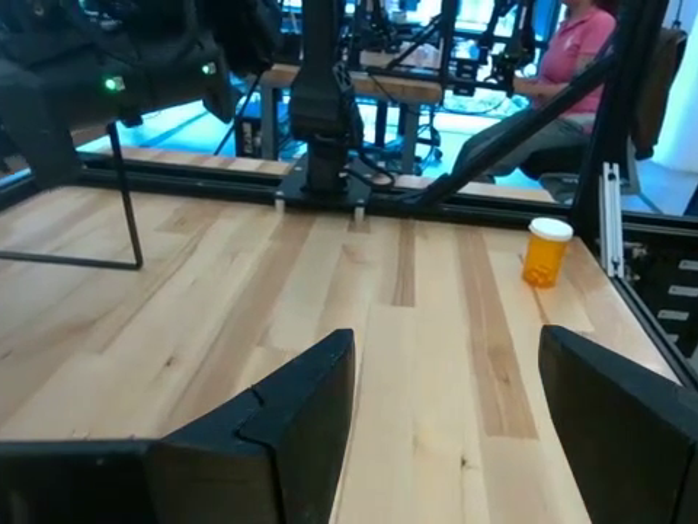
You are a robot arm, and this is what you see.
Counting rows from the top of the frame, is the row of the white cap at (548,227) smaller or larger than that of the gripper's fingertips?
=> smaller
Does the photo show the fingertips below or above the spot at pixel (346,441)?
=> above
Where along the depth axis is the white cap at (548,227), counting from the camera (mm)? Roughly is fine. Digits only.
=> 512
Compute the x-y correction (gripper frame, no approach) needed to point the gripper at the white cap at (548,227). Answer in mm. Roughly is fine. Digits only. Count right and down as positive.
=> (147, 80)
